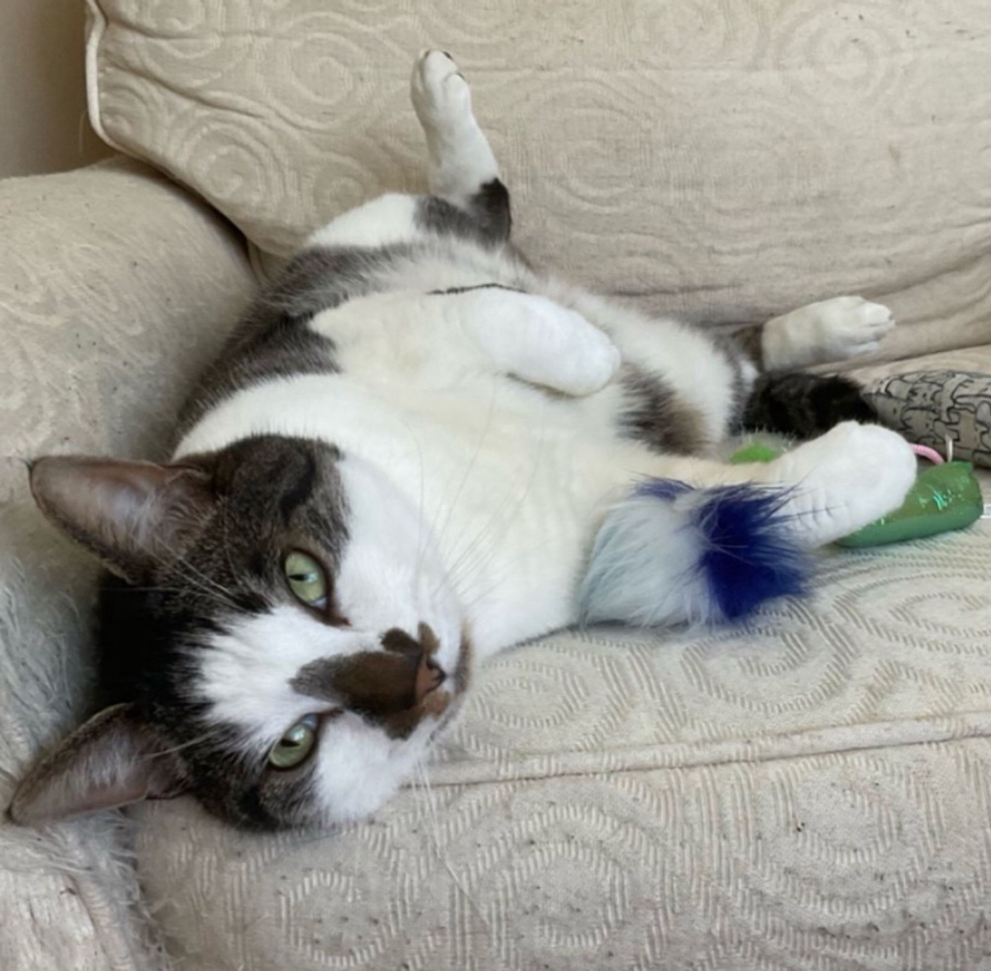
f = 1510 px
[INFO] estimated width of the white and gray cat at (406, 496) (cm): 17.8
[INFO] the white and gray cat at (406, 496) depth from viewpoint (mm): 634
